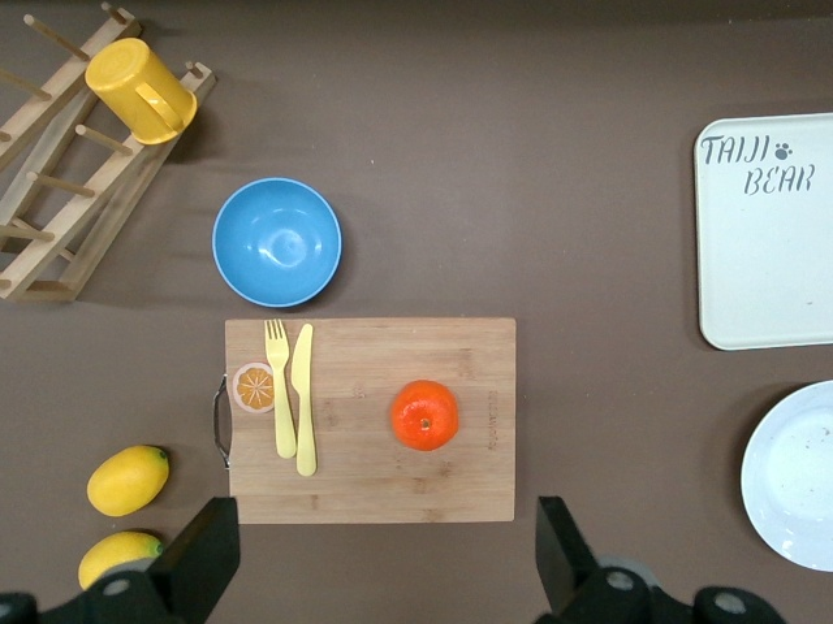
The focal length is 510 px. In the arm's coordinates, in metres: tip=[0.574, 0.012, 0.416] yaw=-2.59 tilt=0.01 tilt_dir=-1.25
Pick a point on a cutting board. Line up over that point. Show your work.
Cutting board: at (371, 480)
Spot straight below the gripper: (411, 343)
Error right in the picture ~ -0.050 m
Error up in the picture ~ -0.157 m
Picture right, in the arm's axes = (cos(yaw), sin(yaw)) = (cos(-2.59), sin(-2.59)) = (-0.852, -0.524)
Picture up, in the arm's axes = (-sin(yaw), cos(yaw)) = (0.524, -0.852)
Move = error right * picture right + error up * picture up = -0.050 * (-0.852, -0.524) + (-0.157) * (0.524, -0.852) = (-0.040, 0.160) m
New position = tip + move = (0.574, 0.012) + (-0.040, 0.160) = (0.534, 0.172) m
Length of the move = sqrt((-0.040)**2 + 0.160**2) = 0.165 m
Already lined up (within 0.02 m)? 0.165 >= 0.02, so no
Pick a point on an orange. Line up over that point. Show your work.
Orange: at (423, 410)
Spot straight below the gripper: (411, 343)
Error right in the picture ~ 0.011 m
Error up in the picture ~ -0.062 m
Picture right, in the arm's axes = (cos(yaw), sin(yaw)) = (cos(-2.59), sin(-2.59)) = (-0.852, -0.524)
Picture up, in the arm's axes = (-sin(yaw), cos(yaw)) = (0.524, -0.852)
Move = error right * picture right + error up * picture up = 0.011 * (-0.852, -0.524) + (-0.062) * (0.524, -0.852) = (-0.042, 0.047) m
New position = tip + move = (0.574, 0.012) + (-0.042, 0.047) = (0.532, 0.059) m
Length of the move = sqrt((-0.042)**2 + 0.047**2) = 0.063 m
Already lined up (within 0.02 m)? 0.063 >= 0.02, so no
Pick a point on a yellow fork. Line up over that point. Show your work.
Yellow fork: at (276, 337)
Spot straight below the gripper: (411, 343)
Error right in the picture ~ -0.152 m
Error up in the picture ~ 0.010 m
Picture right, in the arm's axes = (cos(yaw), sin(yaw)) = (cos(-2.59), sin(-2.59)) = (-0.852, -0.524)
Picture up, in the arm's axes = (-sin(yaw), cos(yaw)) = (0.524, -0.852)
Move = error right * picture right + error up * picture up = -0.152 * (-0.852, -0.524) + 0.010 * (0.524, -0.852) = (0.135, 0.071) m
New position = tip + move = (0.574, 0.012) + (0.135, 0.071) = (0.709, 0.083) m
Length of the move = sqrt(0.135**2 + 0.071**2) = 0.153 m
Already lined up (within 0.02 m)? 0.153 >= 0.02, so no
